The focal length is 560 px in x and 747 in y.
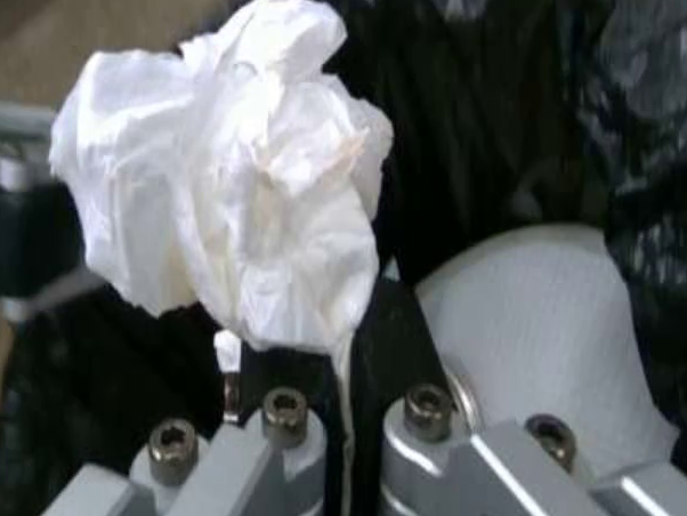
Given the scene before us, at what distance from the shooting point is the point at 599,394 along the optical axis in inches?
8.29

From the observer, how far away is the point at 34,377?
0.623ft

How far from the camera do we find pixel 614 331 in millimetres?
212

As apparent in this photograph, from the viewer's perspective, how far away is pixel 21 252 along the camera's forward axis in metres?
0.17

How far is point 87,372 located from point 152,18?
0.68m

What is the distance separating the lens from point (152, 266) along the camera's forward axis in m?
0.11

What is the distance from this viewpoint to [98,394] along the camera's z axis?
20.5 centimetres

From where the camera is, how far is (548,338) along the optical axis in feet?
0.74

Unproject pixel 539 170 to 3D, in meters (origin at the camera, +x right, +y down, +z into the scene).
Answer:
(0.072, -0.025, 0.222)

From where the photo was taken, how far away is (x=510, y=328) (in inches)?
9.32

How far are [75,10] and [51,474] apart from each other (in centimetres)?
75.4

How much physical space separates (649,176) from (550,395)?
2.94 inches

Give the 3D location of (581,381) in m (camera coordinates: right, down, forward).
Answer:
(0.085, 0.034, 0.215)

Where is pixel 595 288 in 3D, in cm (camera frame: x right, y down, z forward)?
(9.1, 0.8, 21.9)

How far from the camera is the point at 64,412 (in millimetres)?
195
